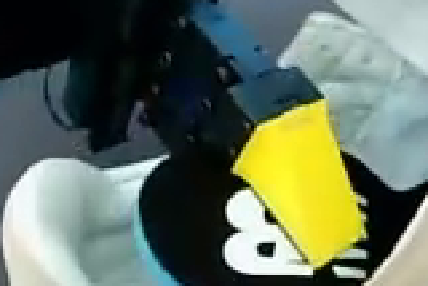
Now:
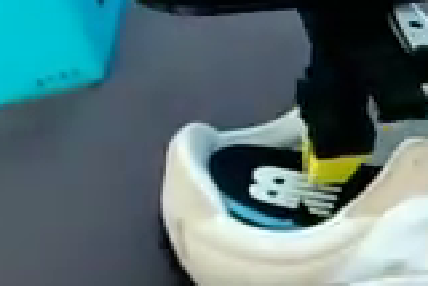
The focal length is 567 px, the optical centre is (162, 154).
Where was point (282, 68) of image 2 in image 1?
hidden
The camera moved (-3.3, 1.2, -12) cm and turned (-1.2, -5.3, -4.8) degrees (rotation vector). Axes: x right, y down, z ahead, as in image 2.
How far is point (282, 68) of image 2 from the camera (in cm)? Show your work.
Same point in image 1: hidden, so can't triangulate
Depth ≈ 48.9 cm
